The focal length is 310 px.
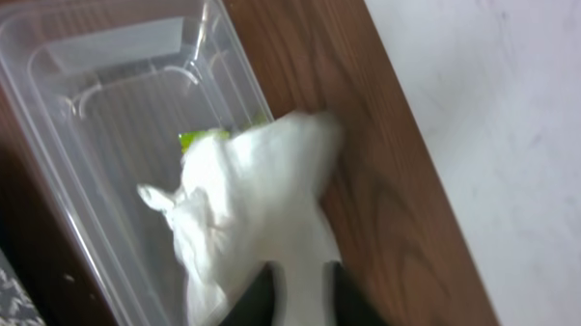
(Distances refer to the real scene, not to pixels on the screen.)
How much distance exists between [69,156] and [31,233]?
6.5 centimetres

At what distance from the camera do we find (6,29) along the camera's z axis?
0.564 ft

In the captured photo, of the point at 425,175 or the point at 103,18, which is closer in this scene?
the point at 103,18

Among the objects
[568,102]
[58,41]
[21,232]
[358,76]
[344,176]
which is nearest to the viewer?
[58,41]

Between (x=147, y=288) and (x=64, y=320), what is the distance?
0.061 meters

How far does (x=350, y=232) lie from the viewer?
360mm

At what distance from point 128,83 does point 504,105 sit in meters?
0.369

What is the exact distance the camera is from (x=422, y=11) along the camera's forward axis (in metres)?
0.352

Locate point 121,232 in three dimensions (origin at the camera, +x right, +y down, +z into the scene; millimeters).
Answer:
(-144, 60, 268)

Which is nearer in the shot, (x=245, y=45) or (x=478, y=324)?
(x=245, y=45)

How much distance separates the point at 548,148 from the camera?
29.7 cm

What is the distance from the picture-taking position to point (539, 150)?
30.6 cm

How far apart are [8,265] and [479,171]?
0.462 m

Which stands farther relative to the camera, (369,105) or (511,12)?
(369,105)

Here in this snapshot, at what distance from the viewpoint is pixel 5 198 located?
0.243 m

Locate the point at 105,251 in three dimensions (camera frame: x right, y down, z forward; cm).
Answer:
(-15.4, 7.4, 26.2)

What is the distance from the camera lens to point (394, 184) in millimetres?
393

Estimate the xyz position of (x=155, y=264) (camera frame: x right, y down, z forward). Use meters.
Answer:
(-0.117, 0.089, 0.274)

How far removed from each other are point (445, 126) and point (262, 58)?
0.237m

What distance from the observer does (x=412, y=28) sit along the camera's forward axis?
1.218ft

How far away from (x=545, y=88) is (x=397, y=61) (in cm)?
17.3

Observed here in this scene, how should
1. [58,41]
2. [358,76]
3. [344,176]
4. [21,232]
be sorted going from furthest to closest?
[358,76], [344,176], [21,232], [58,41]

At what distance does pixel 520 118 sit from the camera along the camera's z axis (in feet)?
1.011
